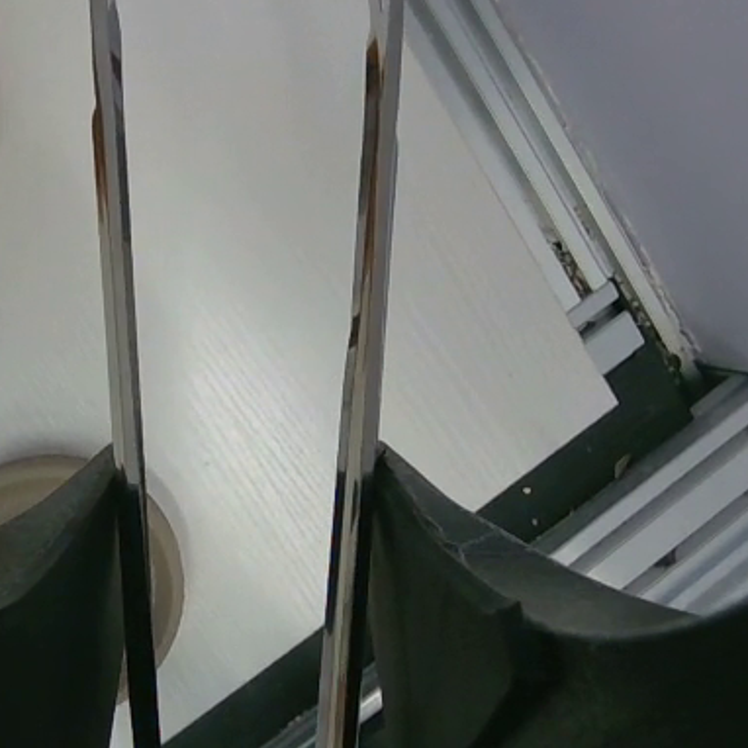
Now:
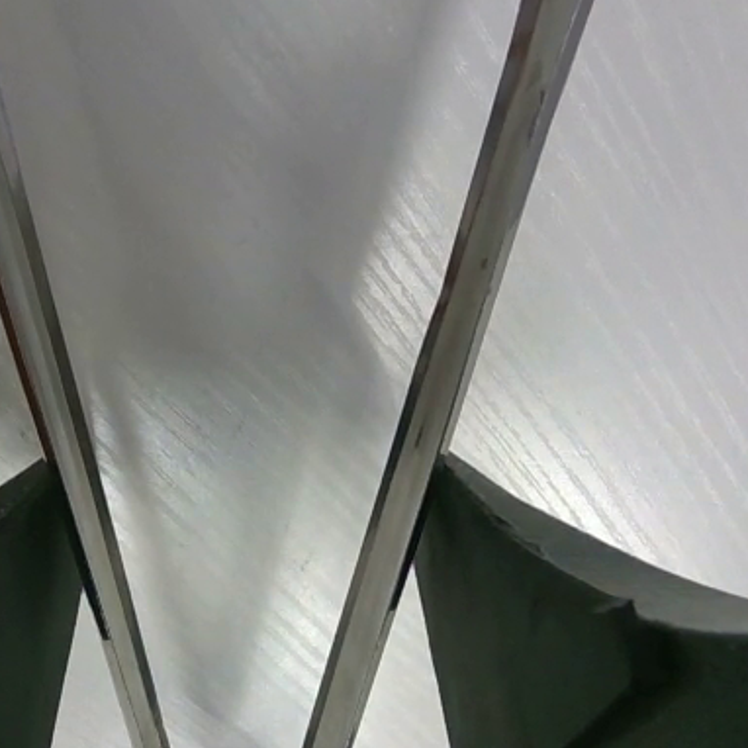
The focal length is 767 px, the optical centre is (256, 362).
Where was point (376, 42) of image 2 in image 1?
[170, 12]
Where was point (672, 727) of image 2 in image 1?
on the gripper
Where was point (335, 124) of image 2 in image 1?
[153, 40]
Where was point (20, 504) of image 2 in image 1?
on the gripper
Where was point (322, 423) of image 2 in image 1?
[144, 177]
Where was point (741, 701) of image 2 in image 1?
on the gripper
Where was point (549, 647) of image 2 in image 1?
on the gripper
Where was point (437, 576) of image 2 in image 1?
on the gripper
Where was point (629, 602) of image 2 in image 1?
on the gripper
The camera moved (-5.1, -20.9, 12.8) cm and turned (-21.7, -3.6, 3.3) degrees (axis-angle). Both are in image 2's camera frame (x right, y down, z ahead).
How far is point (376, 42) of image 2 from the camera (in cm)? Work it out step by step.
Same point in image 1: (170, 12)
Lens distortion: small
With the camera's turn undone = (170, 12) rotated by (21.7, 3.6, -3.3) degrees = (164, -427)
Shift in y = -427 − 42 = -469 px
Pixels from centre = -427 − 362 = -789 px
Depth = (focal length × move down − pixels from centre × move ahead) / shift = (767 × (-20.9) − (-789) × 12.8) / (-469) = (-16030.3 − (-10099.2)) / (-469) = -5931.1 / (-469) = 12.6 cm
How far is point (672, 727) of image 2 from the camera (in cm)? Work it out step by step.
Same point in image 1: it moves with the camera, so can't triangulate
Depth by eye ≈ 5.7 cm
